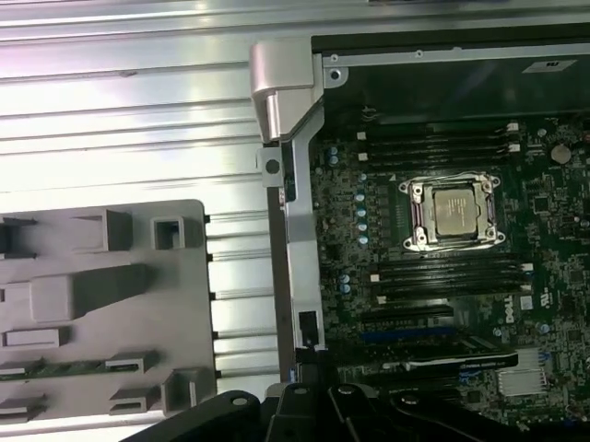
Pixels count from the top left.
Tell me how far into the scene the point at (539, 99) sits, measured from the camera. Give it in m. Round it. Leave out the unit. 0.32
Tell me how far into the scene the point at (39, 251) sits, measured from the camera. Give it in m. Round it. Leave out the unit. 0.36
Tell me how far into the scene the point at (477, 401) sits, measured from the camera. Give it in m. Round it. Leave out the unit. 0.35
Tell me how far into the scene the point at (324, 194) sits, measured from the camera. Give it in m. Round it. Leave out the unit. 0.36
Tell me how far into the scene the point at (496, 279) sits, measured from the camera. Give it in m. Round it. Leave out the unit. 0.36
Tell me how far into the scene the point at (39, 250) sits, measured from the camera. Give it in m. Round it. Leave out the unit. 0.36
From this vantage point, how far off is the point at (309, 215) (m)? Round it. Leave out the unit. 0.22
